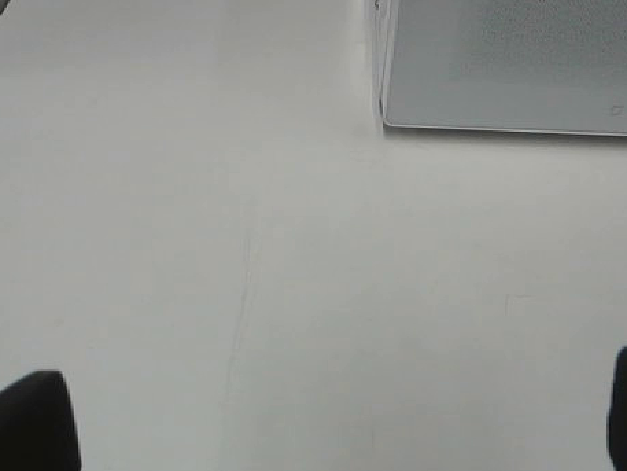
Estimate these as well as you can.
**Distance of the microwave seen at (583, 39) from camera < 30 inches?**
yes

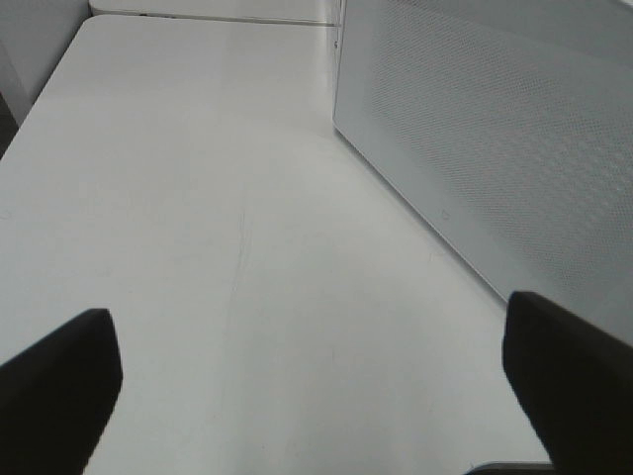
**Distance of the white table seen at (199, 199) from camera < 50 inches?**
yes

